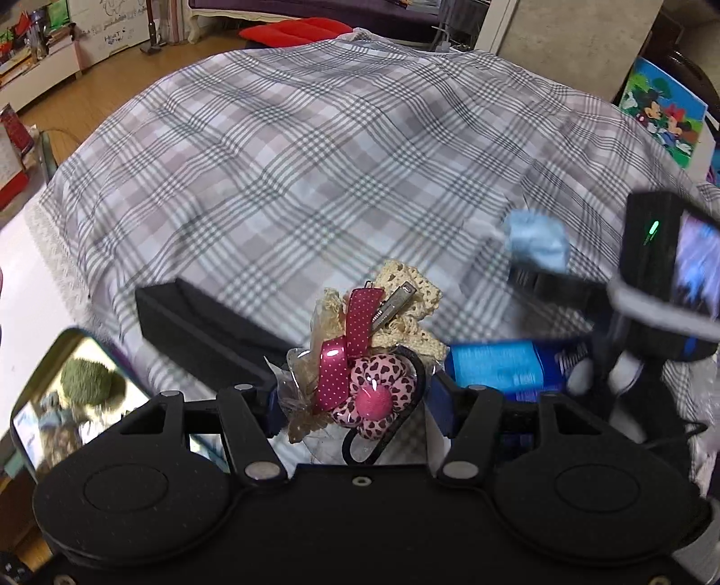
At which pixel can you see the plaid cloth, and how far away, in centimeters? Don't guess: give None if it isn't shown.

(293, 171), 39 cm

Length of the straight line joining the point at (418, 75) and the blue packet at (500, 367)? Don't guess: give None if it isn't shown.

Roughly 51 cm in a straight line.

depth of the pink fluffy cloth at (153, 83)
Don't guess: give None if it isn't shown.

None

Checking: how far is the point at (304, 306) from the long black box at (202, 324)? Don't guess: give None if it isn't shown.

Approximately 10 cm.

